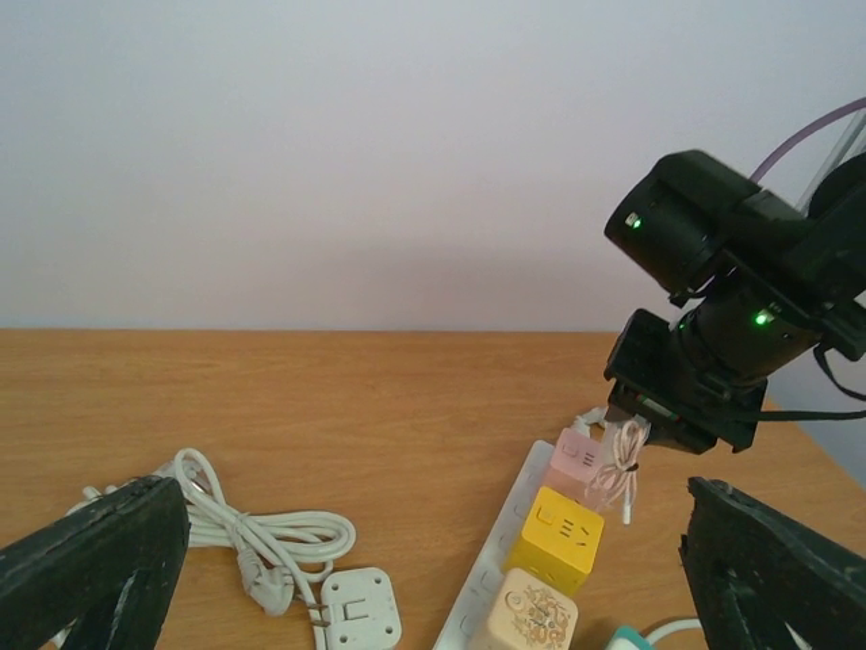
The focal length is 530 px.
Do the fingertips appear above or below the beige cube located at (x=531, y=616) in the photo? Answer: above
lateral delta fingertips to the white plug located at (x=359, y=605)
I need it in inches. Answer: left by 2.3
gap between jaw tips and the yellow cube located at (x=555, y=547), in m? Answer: 0.361
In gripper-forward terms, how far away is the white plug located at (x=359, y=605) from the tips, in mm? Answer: 204
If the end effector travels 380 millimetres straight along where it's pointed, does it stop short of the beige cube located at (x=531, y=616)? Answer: nope
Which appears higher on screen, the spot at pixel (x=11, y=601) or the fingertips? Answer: the fingertips
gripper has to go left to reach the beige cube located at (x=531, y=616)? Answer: nope
